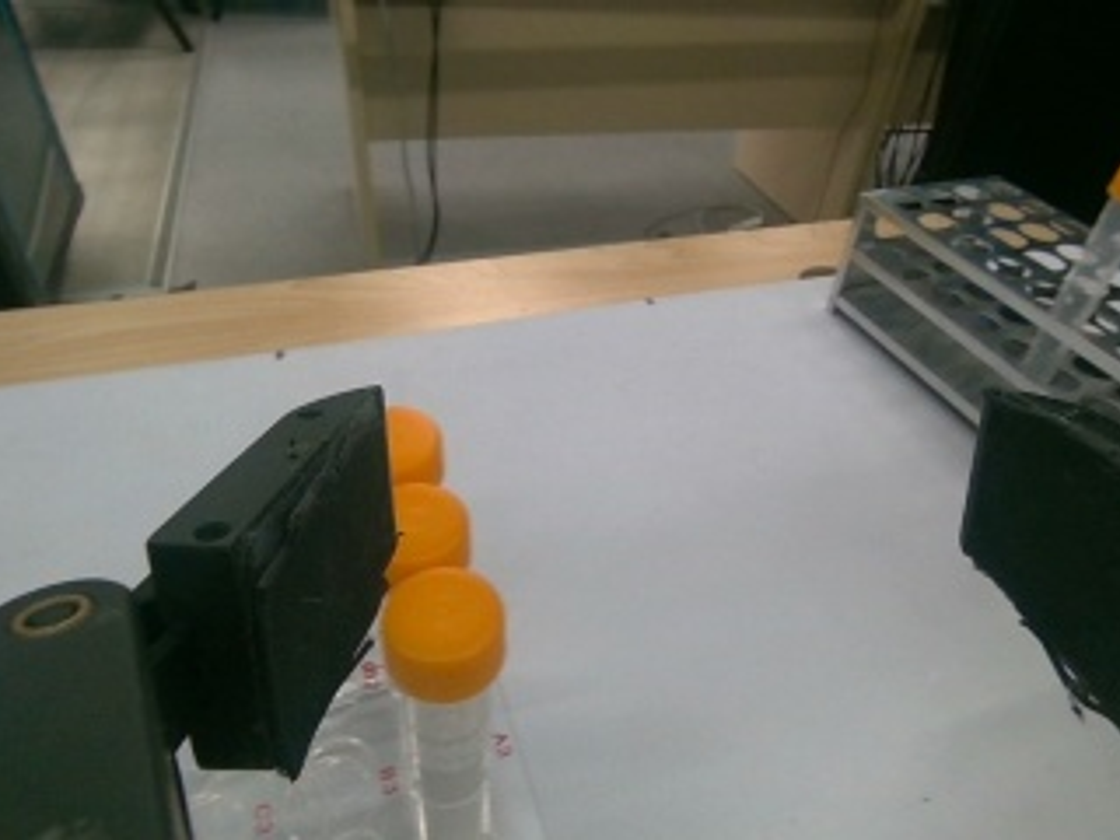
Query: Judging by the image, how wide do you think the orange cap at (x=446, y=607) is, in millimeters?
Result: 19 mm
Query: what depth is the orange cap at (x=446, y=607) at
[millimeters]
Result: 128 mm
